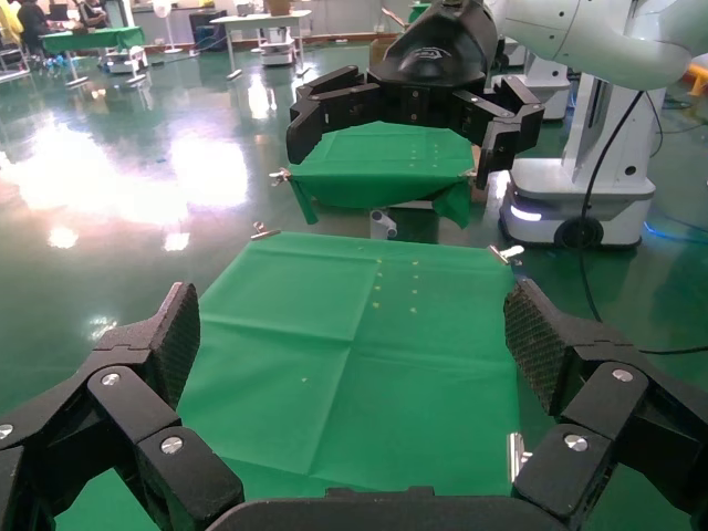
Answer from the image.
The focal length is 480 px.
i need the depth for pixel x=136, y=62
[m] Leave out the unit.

5.41

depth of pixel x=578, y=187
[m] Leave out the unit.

1.73

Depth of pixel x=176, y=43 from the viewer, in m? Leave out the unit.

6.27

